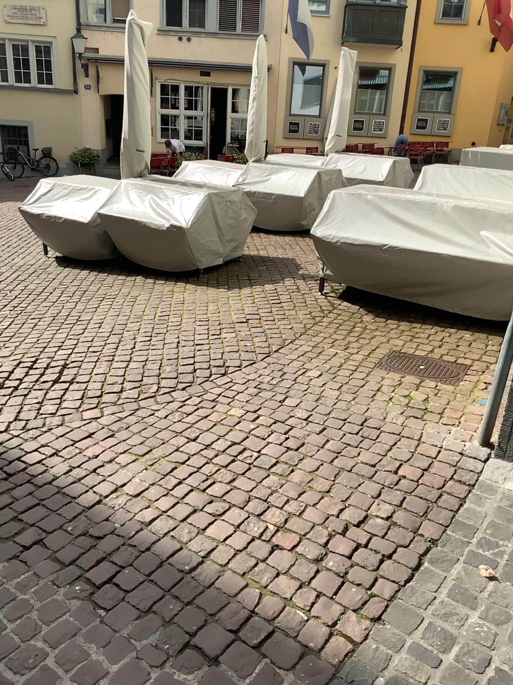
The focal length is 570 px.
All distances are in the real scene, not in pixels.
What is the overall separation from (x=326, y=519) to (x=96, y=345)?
2.62 m

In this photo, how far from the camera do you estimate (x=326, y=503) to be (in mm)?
2525

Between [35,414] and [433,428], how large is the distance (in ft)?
7.57

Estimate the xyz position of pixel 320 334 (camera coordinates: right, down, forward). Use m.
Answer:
(0.52, 0.00, 4.53)

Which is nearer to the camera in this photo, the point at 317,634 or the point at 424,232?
the point at 317,634

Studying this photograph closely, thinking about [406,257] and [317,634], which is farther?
[406,257]

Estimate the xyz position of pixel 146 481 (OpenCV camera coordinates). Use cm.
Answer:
(-52, 70, 271)

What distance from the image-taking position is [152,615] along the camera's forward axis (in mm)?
1944

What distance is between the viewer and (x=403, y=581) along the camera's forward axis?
2.09 metres

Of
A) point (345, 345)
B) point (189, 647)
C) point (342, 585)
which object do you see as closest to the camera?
point (189, 647)

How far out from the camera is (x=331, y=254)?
15.9 feet

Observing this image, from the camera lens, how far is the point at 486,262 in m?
4.09

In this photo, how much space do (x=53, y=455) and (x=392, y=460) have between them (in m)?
1.74

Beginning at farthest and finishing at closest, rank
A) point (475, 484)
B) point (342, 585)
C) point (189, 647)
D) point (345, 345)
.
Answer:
point (345, 345) > point (475, 484) > point (342, 585) > point (189, 647)

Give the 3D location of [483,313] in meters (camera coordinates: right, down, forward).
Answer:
(1.77, -0.17, 4.41)

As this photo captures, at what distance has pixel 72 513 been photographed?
8.14ft

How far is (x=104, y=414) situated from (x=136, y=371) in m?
0.64

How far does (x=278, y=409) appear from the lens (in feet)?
11.2

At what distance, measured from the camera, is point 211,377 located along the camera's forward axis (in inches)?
152

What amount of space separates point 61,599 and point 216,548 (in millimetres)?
592

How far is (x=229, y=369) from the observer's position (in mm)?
3975

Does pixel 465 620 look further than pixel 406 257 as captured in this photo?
No

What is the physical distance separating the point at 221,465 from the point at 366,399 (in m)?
1.11
